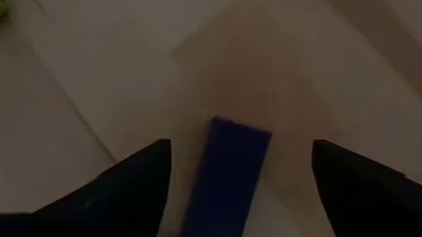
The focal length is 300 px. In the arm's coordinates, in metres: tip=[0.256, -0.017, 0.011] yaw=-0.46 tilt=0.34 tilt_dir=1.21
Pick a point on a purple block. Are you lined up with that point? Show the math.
Purple block: at (227, 179)
Spot straight below the gripper: (242, 142)
Error right in the picture ≈ -0.007 m
Error up in the picture ≈ -0.016 m
Picture right, in the arm's axes = (cos(yaw), sin(yaw)) = (cos(-0.46), sin(-0.46)) = (0.896, -0.444)
Picture up, in the arm's axes = (-sin(yaw), cos(yaw)) = (0.444, 0.896)
Move = error right × picture right + error up × picture up = -0.007 × (0.896, -0.444) + (-0.016) × (0.444, 0.896) = (-0.013, -0.011) m
New position = tip + move = (0.256, -0.017) + (-0.013, -0.011) = (0.243, -0.028) m
Distance to move = √((-0.013)² + (-0.011)²) = 0.017 m
Lined up (within 0.02 m)? 0.017 < 0.02, so yes
